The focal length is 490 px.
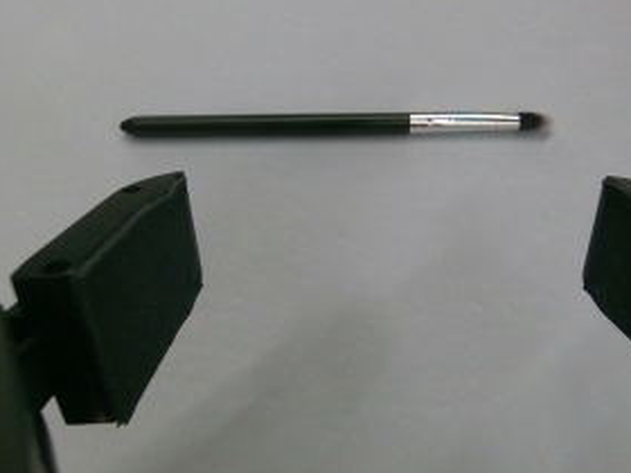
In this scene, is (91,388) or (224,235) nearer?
(91,388)

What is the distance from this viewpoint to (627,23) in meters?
0.20

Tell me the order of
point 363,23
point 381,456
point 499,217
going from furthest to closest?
point 363,23 → point 499,217 → point 381,456

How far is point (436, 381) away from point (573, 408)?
39 mm

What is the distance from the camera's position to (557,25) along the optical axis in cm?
20.0

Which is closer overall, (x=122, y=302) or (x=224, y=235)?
(x=122, y=302)

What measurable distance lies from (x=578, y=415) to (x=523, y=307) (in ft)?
0.11

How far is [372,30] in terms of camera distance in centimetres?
20.3

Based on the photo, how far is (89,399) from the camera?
0.245 ft

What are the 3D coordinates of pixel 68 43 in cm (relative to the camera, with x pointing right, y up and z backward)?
(-9.8, 7.7, -20.6)

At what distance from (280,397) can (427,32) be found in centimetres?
15.6

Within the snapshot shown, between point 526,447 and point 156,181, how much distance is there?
0.366ft

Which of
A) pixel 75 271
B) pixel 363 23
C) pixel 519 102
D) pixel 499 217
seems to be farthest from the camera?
pixel 363 23

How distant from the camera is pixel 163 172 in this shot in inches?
6.76

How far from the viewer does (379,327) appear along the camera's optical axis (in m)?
0.14

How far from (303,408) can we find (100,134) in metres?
0.12

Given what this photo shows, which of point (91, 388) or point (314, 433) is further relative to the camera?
point (314, 433)

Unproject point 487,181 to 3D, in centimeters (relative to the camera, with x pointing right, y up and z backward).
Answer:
(6.0, 1.9, -16.4)

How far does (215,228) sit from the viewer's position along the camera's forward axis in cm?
15.9

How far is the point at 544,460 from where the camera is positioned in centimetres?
12.1

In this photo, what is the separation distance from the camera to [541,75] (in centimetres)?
18.7

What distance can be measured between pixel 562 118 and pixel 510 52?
0.124ft

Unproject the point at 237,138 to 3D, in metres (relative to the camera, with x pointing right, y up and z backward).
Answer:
(-0.027, 0.035, -0.178)
